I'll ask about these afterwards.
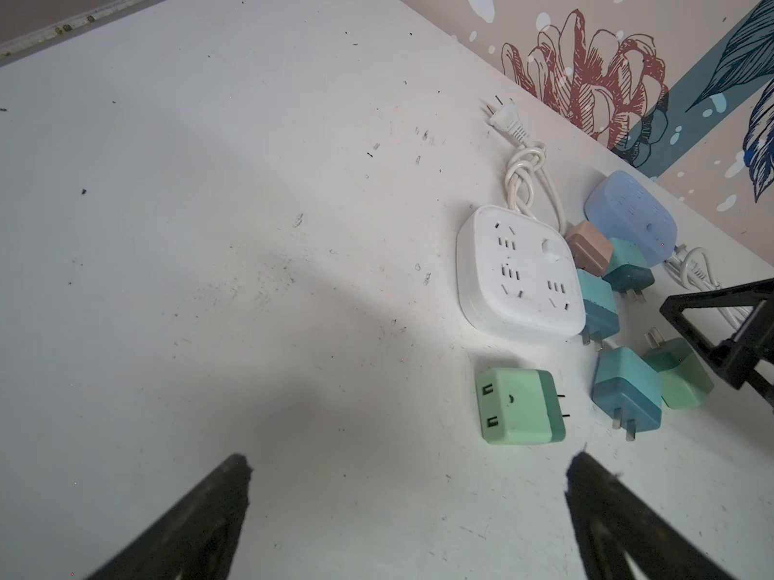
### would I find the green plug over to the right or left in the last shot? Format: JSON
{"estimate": "right"}

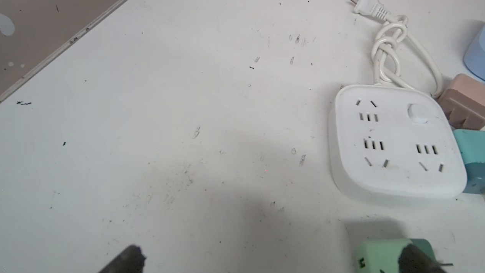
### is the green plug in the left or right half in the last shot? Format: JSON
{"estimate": "right"}

